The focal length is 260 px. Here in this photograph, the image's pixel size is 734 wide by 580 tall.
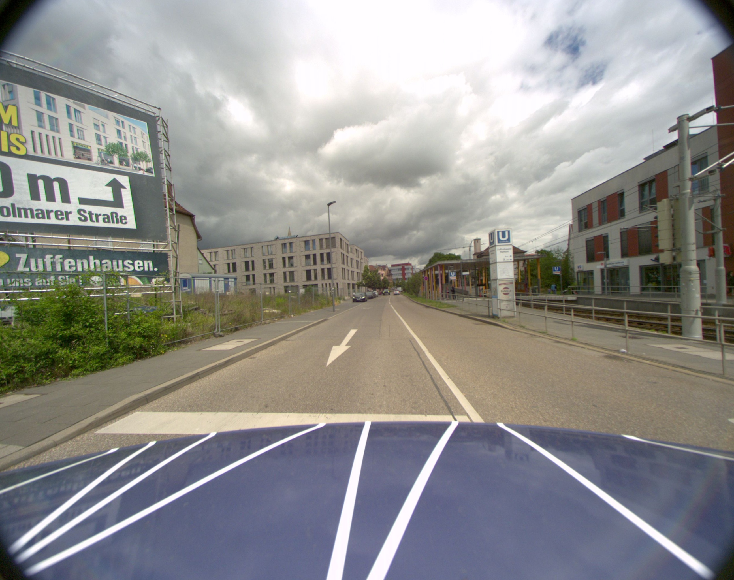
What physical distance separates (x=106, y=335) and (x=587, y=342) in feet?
41.0

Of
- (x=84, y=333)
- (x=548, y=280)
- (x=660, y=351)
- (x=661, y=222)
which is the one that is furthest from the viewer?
(x=548, y=280)

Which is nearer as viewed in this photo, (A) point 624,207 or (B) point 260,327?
(B) point 260,327

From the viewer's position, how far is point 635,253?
82.7 feet

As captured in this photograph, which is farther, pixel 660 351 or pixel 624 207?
pixel 624 207

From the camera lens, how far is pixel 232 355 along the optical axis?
656 centimetres

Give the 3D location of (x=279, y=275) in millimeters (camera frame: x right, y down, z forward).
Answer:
(-20958, -3977, 60577)

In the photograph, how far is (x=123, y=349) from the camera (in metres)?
5.45

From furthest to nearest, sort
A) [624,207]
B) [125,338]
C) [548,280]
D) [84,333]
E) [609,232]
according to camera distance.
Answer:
[548,280] > [609,232] > [624,207] > [125,338] > [84,333]

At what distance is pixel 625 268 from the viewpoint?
26407mm

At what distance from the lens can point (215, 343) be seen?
8.32 meters

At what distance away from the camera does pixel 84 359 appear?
4.95 m

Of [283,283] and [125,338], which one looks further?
[283,283]

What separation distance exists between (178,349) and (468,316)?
43.4 ft

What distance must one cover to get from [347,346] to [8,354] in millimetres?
6377

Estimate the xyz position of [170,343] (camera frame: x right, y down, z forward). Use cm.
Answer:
(-533, 134, 693)

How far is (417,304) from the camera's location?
29242 millimetres

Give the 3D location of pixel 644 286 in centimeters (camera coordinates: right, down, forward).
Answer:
(2641, -58, 2467)

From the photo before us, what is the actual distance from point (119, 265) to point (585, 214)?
42711 mm

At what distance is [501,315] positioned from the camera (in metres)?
11.4

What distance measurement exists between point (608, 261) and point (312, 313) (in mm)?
32320

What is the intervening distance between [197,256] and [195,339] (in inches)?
1024

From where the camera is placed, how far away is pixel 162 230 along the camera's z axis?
8.19 meters
